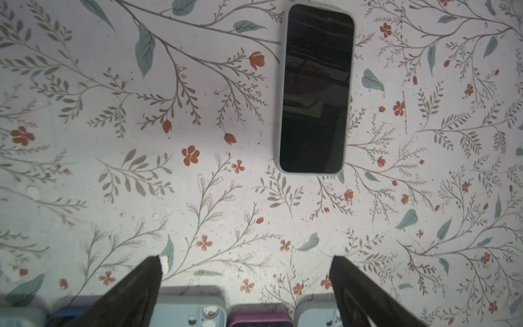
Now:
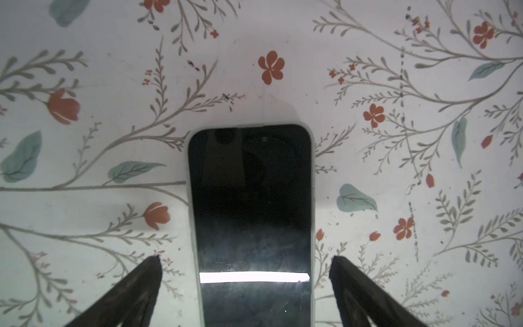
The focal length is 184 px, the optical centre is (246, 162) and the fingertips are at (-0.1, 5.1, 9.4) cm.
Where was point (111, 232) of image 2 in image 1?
[228, 64]
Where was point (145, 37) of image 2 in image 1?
out of view
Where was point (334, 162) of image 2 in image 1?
[361, 53]
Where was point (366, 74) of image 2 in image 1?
[382, 4]
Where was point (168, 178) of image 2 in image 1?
[267, 37]
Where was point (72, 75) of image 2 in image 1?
out of view
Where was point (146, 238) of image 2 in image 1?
[248, 74]
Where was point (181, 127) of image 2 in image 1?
[279, 7]
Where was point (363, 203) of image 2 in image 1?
[376, 84]
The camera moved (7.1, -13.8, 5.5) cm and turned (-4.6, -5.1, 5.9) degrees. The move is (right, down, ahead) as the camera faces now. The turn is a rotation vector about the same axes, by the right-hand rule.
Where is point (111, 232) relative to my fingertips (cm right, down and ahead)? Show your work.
In image 1: (228, 64)
Lens distortion: small, but non-square pixels can throw off triangulation
Depth by eye: about 11.2 cm
Right of the camera: about -8.2 cm
Down from the camera: about 4.0 cm
Offset = (right, down, depth) - fingertips = (-8.2, 4.0, 11.2) - (-0.1, 5.1, 9.4) = (-8.1, -1.1, 1.8) cm
Between the fingers? no
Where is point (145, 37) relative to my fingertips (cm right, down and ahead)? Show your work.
In image 1: out of view, so can't triangulate
Depth by eye: about 10.1 cm
Right of the camera: about -5.5 cm
Down from the camera: about -6.4 cm
Offset = (right, down, depth) - fingertips = (-5.5, -6.4, 10.1) - (-0.1, 5.1, 9.4) = (-5.4, -11.5, 0.7) cm
Between the fingers? no
